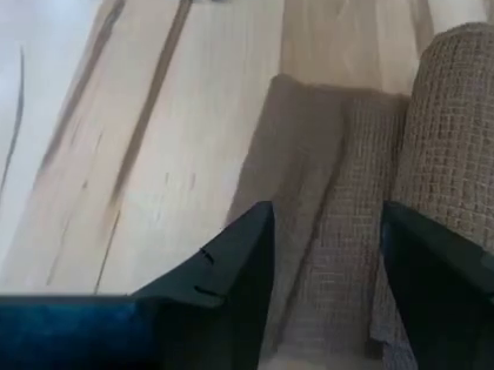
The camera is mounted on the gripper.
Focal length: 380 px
If I wanted my jaws lined up with the brown woven roll seen at <474, 123>, how far would I slide sideways, in mm? A rough figure will do. Roughly 42 millimeters to the right.
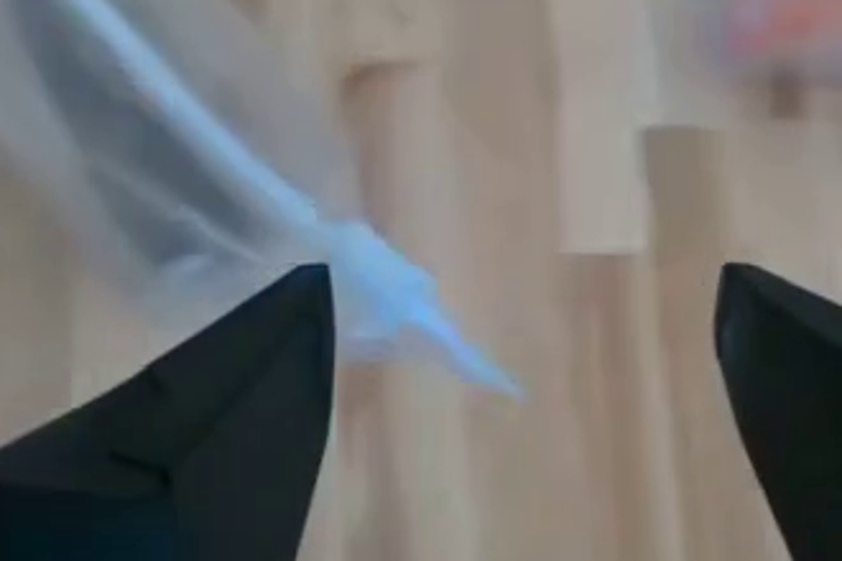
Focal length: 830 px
If I wanted my jaws lined up with the bag seen at <80, 47>, how far would I slide sideways, in mm? A rough figure will do. Roughly 145 millimeters to the left.
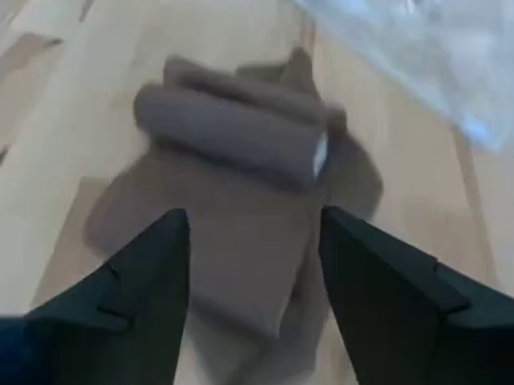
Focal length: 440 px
If I wanted my jaws lined up with the roll seen at <230, 121>, how far would I slide sideways, in mm? A rough figure will do. Roughly 2 millimeters to the left.
